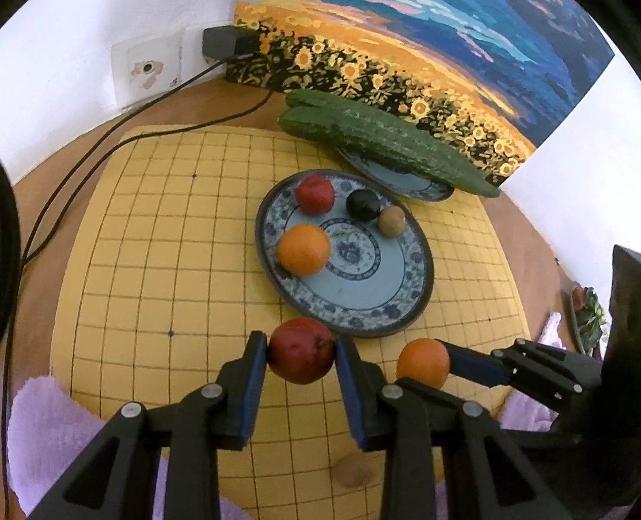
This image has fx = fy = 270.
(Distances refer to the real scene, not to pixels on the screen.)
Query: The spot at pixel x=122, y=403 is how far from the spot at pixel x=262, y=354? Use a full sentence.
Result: As the crow flies, the spot at pixel x=262, y=354 to the spot at pixel x=122, y=403 is 10.3 centimeters.
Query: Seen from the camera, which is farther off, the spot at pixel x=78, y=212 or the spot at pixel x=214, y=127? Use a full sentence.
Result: When the spot at pixel x=78, y=212 and the spot at pixel x=214, y=127 are compared by camera distance, the farther is the spot at pixel x=214, y=127.
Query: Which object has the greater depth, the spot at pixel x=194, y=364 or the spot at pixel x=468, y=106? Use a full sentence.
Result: When the spot at pixel x=194, y=364 and the spot at pixel x=468, y=106 are compared by camera distance, the farther is the spot at pixel x=468, y=106.
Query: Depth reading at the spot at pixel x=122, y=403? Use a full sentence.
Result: The spot at pixel x=122, y=403 has a depth from the camera of 11.0 centimeters.
